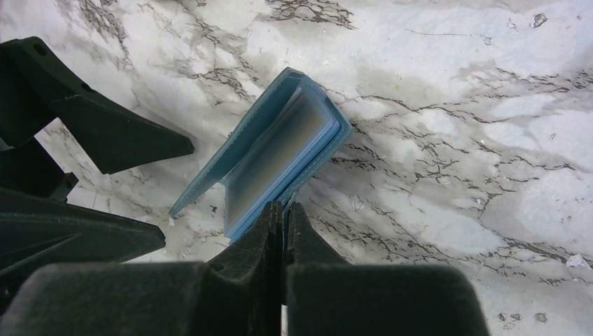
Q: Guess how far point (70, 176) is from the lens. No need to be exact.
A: 22 centimetres from the camera.
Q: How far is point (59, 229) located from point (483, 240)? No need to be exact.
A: Best guess: 22 centimetres.
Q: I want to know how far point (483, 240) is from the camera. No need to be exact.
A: Approximately 18 centimetres.
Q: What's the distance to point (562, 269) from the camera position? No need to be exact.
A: Around 17 centimetres.
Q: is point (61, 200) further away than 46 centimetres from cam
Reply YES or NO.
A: NO
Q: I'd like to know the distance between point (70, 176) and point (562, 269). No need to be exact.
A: I'd say 32 centimetres.
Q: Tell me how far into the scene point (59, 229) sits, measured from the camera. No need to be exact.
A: Somewhere near 14 centimetres.
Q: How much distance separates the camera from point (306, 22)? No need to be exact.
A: Point (306, 22) sits about 21 centimetres away.
